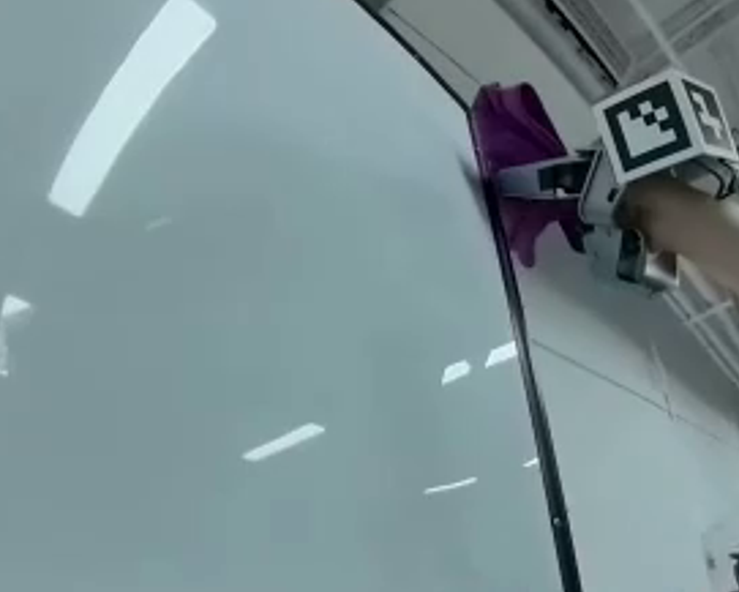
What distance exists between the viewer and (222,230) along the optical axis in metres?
0.165

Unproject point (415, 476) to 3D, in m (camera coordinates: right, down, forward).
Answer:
(0.017, 0.073, 0.159)

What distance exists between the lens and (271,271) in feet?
0.562

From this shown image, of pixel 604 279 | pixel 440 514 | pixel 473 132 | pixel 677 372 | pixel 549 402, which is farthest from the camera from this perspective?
pixel 677 372

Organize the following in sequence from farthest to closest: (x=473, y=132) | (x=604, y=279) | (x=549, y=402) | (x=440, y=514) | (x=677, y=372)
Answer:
(x=677, y=372) > (x=549, y=402) > (x=473, y=132) > (x=604, y=279) > (x=440, y=514)

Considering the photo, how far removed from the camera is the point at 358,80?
322mm

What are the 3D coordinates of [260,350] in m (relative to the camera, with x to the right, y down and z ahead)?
(-0.039, 0.018, 0.148)

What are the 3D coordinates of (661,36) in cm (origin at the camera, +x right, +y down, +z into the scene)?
(105.9, -112.5, 134.0)

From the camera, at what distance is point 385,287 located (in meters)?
0.213

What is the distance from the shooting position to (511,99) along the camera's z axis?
35.7 centimetres

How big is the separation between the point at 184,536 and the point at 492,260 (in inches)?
10.91

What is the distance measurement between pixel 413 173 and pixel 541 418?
0.194m

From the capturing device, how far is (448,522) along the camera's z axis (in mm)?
154

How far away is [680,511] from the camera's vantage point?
5.023 ft

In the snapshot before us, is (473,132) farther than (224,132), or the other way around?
(473,132)

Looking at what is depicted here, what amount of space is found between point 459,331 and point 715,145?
22.3 cm

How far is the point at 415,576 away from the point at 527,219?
1.113ft

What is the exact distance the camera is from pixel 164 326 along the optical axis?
131 millimetres

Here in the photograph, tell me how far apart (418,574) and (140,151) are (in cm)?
19.0

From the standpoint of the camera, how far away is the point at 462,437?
0.188 m

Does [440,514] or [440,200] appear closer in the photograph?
[440,514]

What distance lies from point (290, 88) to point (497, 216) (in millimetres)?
214

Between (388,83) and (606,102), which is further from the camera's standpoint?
(388,83)
